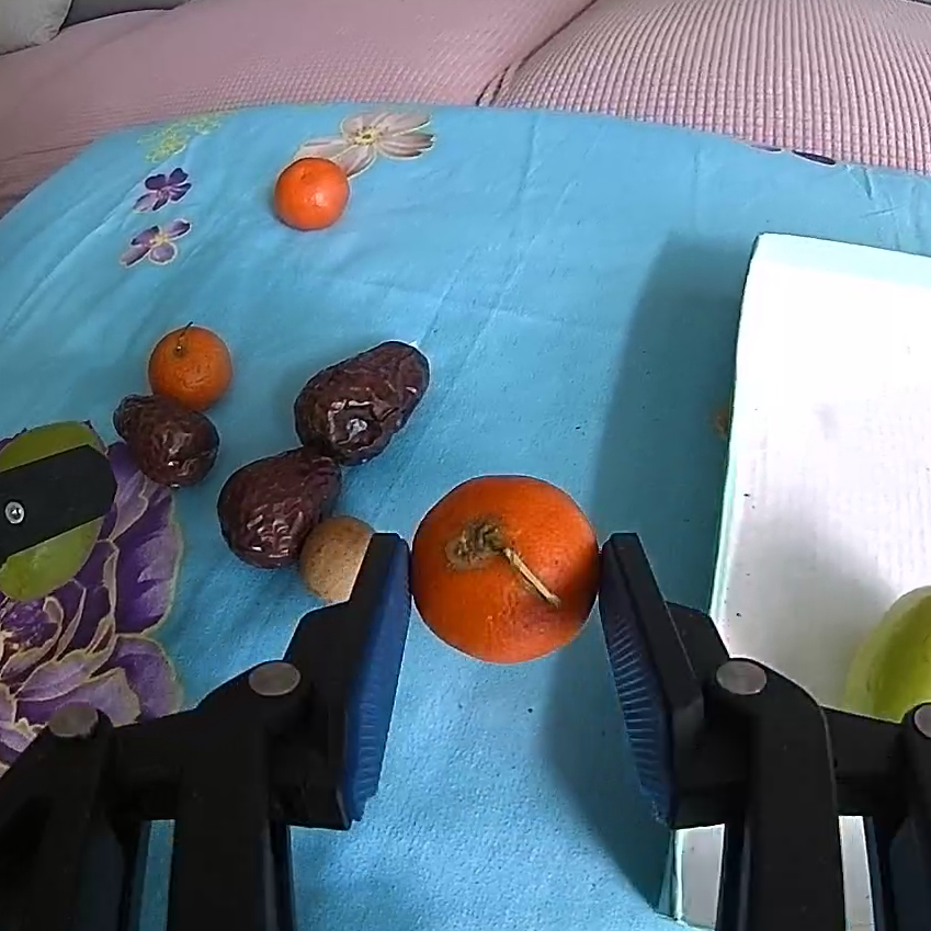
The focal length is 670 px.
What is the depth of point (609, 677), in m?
0.16
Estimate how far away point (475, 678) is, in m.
0.17
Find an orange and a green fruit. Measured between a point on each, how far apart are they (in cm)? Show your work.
Orange: pixel (503, 558), depth ≈ 10.4 cm
Green fruit: pixel (930, 648), depth ≈ 11.8 cm
Offset in the image plane ≈ 10.0 cm
Depth offset = 11.8 − 10.4 = 1.4 cm
Total distance = √(offset in the image plane² + depth offset²) = √(10.0² + 1.4²) = 10.1 cm
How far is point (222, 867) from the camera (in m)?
0.05
